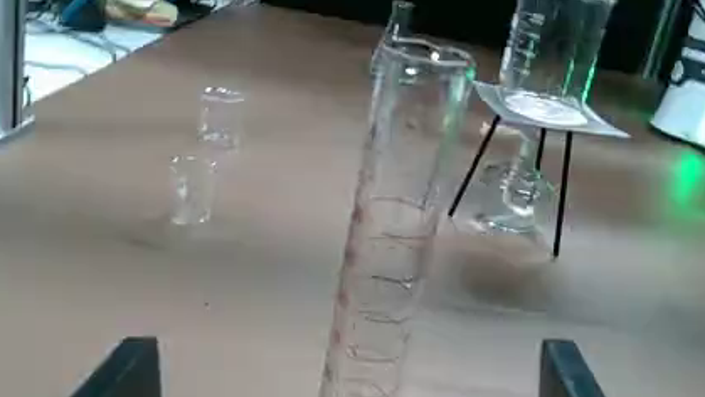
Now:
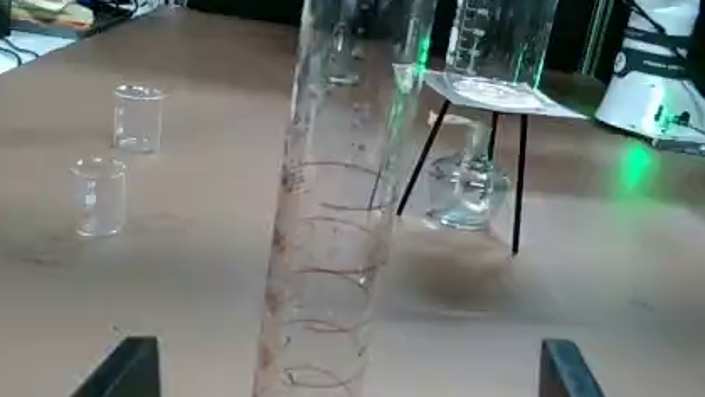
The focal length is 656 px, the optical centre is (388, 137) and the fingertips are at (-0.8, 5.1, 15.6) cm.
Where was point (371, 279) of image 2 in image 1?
[415, 285]
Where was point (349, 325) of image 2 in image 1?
[397, 318]
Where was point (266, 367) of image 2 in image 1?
[336, 344]
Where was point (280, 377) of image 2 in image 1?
[346, 352]
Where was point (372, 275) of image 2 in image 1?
[416, 282]
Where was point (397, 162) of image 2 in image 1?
[444, 187]
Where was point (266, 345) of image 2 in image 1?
[337, 329]
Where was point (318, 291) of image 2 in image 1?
[376, 292]
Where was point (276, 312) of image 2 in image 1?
[346, 306]
